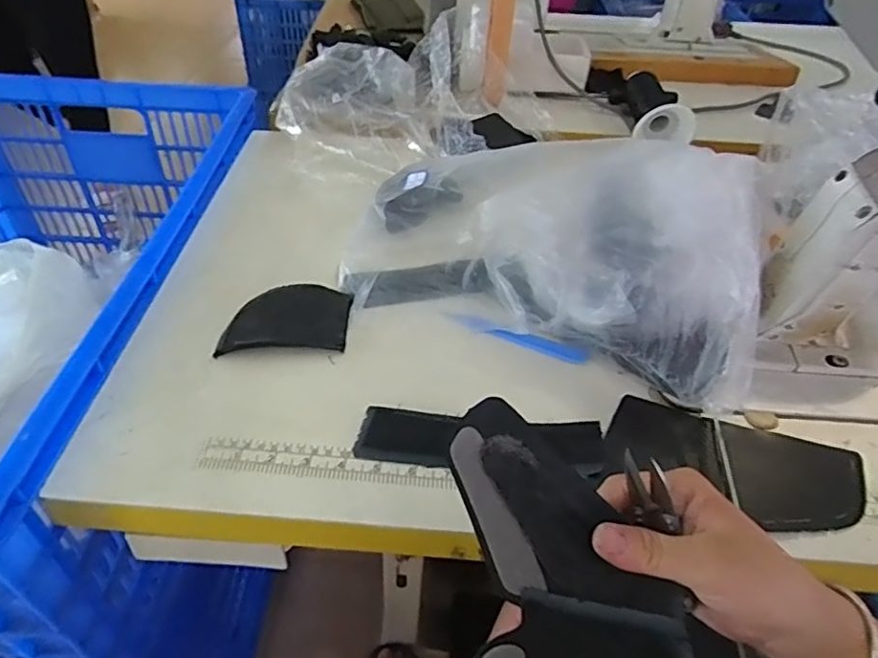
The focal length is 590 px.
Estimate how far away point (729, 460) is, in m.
0.426
